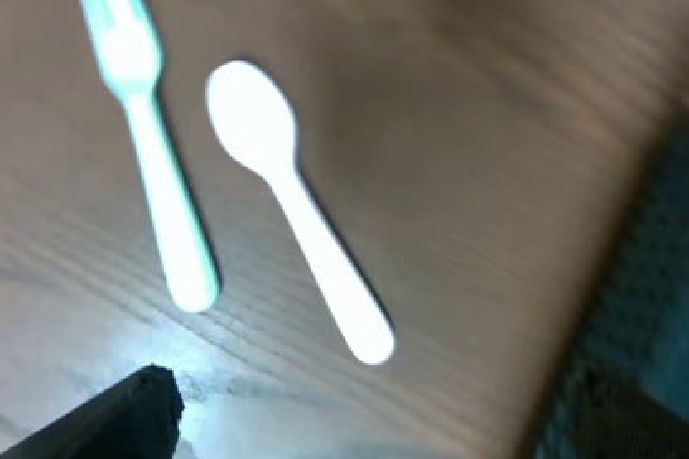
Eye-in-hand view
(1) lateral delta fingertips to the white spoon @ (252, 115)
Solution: left: 2.2 inches
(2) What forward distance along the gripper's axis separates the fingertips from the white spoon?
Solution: about 7.2 inches
